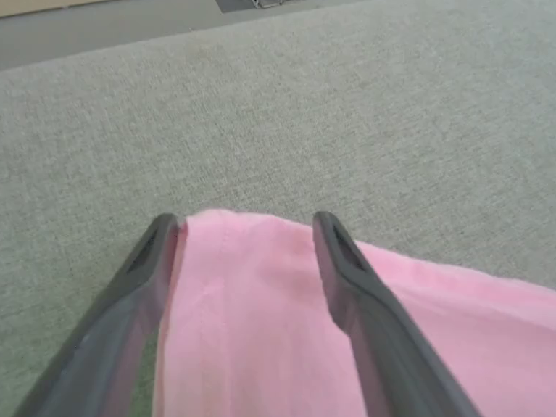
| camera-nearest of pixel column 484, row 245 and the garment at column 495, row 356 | The garment at column 495, row 356 |
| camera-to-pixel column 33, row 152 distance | 5 inches |
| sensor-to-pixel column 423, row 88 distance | 8 inches |
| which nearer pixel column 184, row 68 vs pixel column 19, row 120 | Pixel column 19, row 120 |
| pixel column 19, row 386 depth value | 4 inches |
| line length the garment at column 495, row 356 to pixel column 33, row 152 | 7 inches |
